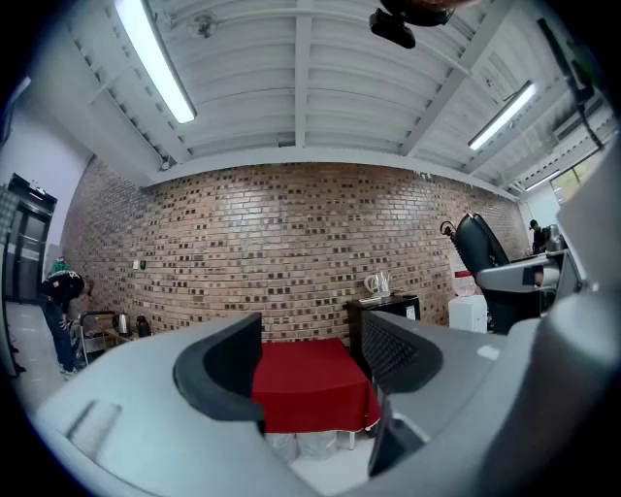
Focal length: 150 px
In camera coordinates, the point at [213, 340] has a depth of 0.04 meters.
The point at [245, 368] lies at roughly 0.06 meters from the camera.
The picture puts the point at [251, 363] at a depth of 0.07 meters.
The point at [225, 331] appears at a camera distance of 0.05 meters.
